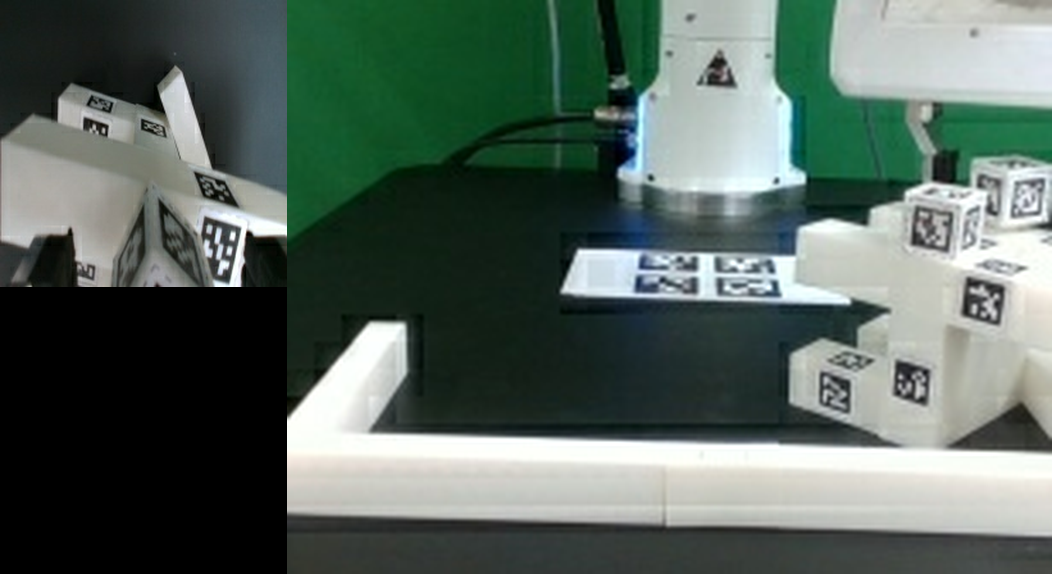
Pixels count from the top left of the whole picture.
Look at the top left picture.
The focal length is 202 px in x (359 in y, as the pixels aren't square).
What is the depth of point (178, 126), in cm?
16.6
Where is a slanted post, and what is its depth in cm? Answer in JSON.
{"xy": [182, 113], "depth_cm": 16.4}
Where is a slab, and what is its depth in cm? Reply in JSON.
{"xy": [90, 167], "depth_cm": 9.5}
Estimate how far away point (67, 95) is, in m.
0.167
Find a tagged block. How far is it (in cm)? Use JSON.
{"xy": [173, 243], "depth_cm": 7.3}
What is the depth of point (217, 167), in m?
0.206
